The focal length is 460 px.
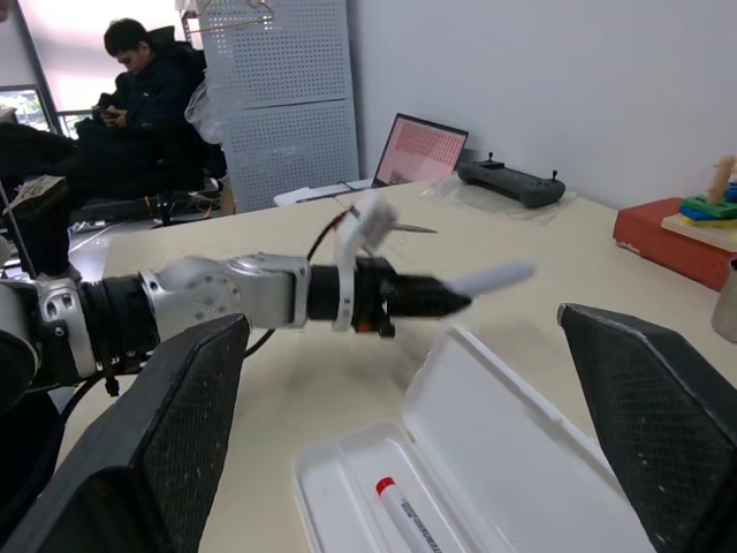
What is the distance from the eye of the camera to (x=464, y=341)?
31.4cm

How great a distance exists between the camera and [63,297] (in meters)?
0.28

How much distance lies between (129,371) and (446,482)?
0.760 feet

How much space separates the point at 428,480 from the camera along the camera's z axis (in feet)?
1.03

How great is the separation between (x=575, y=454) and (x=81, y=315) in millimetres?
298

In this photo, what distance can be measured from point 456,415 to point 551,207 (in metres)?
0.59

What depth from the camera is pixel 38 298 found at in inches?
10.93

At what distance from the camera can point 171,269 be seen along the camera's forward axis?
12.38 inches

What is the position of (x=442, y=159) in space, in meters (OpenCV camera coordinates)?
(0.196, -0.306, 1.166)

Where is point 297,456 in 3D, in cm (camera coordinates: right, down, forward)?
(-5.2, 13.4, 33.9)

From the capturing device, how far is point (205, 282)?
315mm

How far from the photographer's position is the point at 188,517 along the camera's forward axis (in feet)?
0.22

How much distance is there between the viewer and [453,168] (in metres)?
1.13

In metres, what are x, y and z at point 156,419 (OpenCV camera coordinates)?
(-0.029, 0.019, 0.061)

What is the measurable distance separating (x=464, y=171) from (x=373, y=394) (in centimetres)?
65.0

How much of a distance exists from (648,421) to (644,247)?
62.9 cm

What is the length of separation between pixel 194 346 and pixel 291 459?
0.30 metres

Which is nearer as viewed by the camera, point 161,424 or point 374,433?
point 161,424

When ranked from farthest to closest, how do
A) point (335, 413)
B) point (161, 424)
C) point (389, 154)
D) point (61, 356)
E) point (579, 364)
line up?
1. point (389, 154)
2. point (335, 413)
3. point (61, 356)
4. point (579, 364)
5. point (161, 424)

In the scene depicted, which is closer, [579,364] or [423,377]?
[579,364]

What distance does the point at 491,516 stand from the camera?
0.912 feet

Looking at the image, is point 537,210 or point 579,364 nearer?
point 579,364

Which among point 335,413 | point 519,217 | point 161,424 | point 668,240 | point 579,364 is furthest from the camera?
point 519,217
